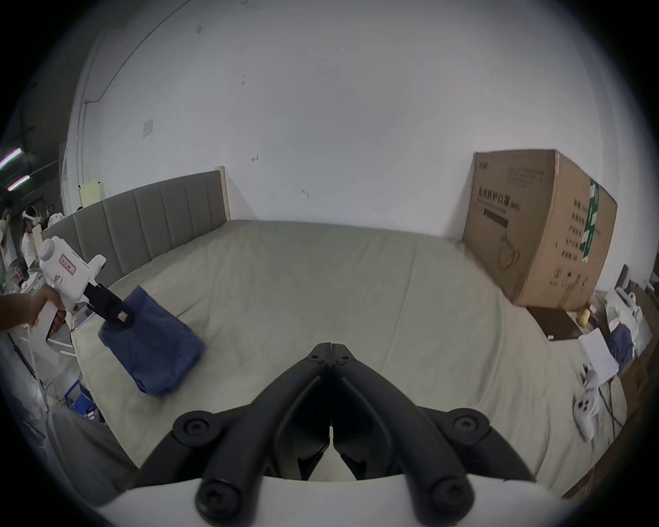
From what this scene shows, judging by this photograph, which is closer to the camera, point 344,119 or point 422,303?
point 422,303

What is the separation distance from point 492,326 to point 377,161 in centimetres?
88.7

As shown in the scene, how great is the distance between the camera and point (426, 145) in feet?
2.618

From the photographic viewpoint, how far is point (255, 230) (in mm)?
987

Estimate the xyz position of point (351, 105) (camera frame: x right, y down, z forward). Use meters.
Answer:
(0.118, -0.819, 0.788)

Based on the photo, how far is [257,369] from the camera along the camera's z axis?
0.300 m

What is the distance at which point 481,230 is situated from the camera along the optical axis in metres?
0.724

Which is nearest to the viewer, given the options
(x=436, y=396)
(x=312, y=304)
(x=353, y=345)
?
(x=436, y=396)

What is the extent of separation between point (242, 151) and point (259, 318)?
111.0 cm

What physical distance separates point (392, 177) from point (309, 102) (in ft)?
2.035

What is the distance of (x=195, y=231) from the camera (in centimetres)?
95.4

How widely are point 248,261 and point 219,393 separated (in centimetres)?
49.0

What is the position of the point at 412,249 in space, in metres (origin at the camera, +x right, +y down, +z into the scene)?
(0.351, -0.061, 0.779)

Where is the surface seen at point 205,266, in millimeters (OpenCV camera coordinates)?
(-456, 9, 627)

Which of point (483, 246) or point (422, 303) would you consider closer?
point (422, 303)

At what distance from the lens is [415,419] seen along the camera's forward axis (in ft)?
0.151

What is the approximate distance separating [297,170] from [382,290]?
2.783ft

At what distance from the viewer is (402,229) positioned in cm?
103.0

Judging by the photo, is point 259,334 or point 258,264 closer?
point 259,334

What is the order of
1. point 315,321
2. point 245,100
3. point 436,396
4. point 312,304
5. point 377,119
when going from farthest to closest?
point 245,100 → point 377,119 → point 312,304 → point 315,321 → point 436,396

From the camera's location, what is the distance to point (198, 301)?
0.451 metres

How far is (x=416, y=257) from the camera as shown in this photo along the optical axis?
2.312 feet

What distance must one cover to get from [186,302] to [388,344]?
52.5 cm
